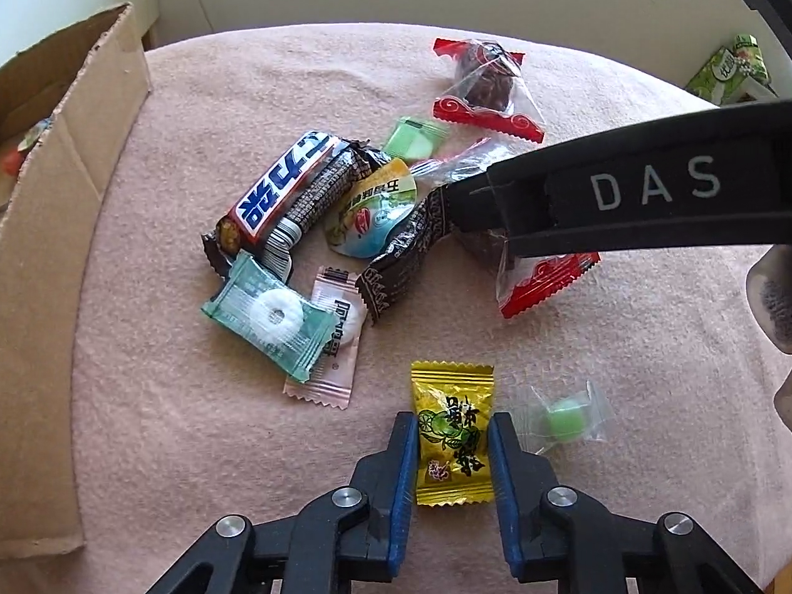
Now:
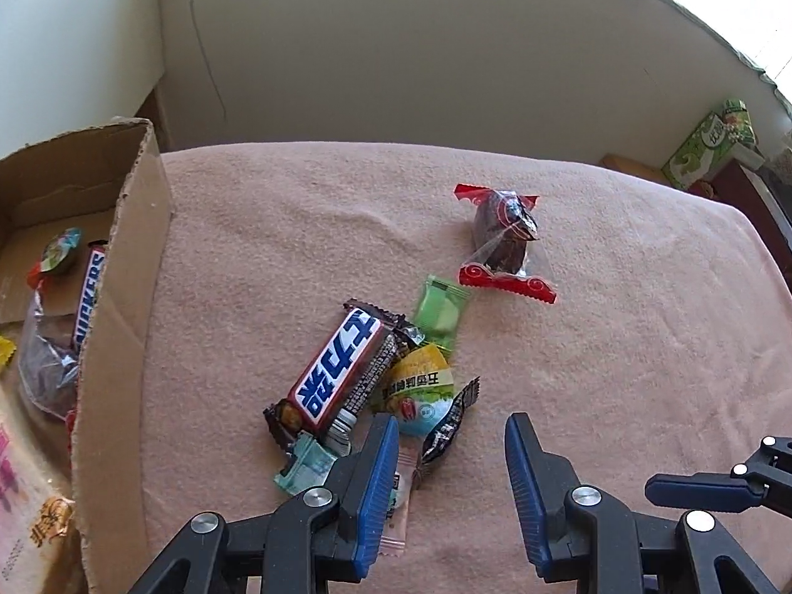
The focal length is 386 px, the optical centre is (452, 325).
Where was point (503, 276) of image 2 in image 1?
[482, 112]
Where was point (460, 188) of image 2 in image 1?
[438, 43]
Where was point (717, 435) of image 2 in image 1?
[740, 317]
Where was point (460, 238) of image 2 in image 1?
[440, 89]
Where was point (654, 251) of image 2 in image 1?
hidden
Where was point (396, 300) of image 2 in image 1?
[364, 136]
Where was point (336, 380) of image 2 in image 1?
[281, 190]
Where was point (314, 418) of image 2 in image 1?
[252, 229]
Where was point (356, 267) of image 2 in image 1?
[324, 111]
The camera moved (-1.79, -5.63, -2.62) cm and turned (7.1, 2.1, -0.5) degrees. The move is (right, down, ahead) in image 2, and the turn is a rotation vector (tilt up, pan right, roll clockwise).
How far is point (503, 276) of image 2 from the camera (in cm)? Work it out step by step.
Match in image 1: (482, 112)
Lens distortion: too large to triangulate
Estimated depth ≈ 20.6 cm
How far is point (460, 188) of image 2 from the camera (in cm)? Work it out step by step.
Match in image 1: (438, 43)
Lens distortion: too large to triangulate
Estimated depth ≈ 22.3 cm
